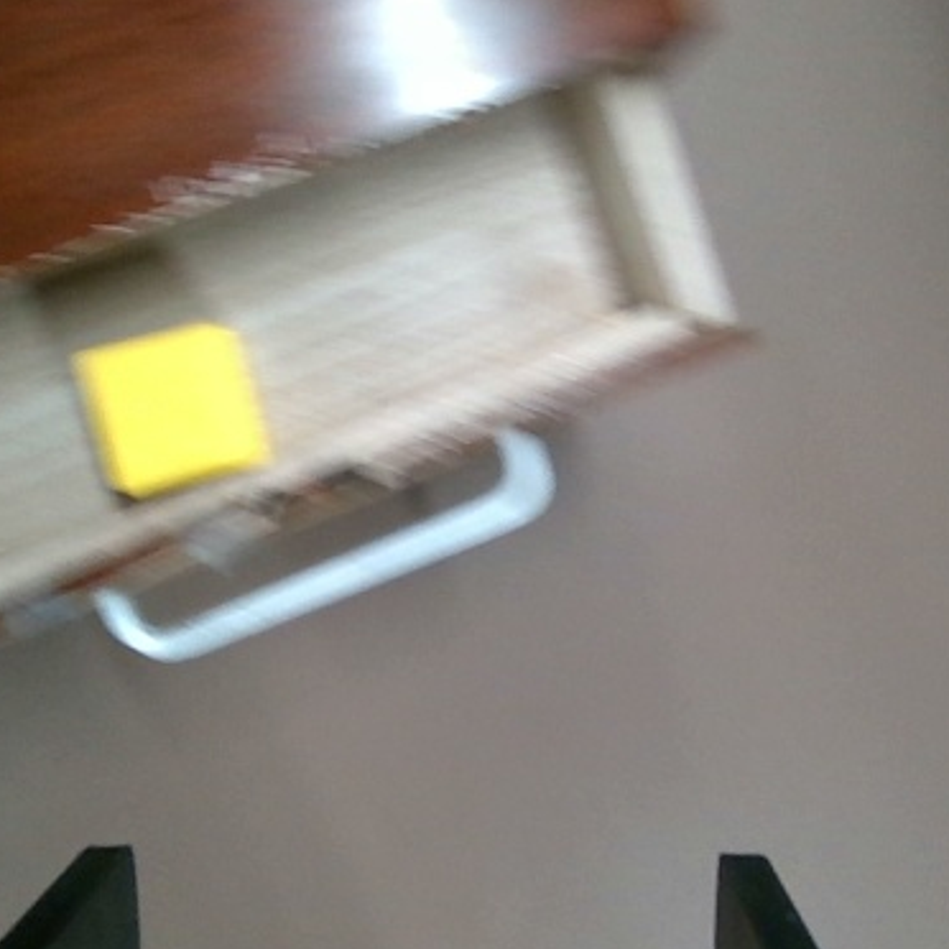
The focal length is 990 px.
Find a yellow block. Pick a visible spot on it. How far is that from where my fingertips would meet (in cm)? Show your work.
Where the fingertips would meet: at (436, 878), depth ≈ 16.4 cm
Yellow block: at (169, 399), depth ≈ 33.1 cm
Forward = object depth − fingertip depth = 33.1 − 16.4 = 16.7 cm
Right of the fingertips ≈ -10.0 cm
Down from the fingertips ≈ -10.0 cm
Total distance = √(forward² + right² + down²) = √(16.7² + (-10.0)² + (-10.0)²) = 21.9 cm
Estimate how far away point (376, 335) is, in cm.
39.2
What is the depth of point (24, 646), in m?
0.499
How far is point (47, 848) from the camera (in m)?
0.509
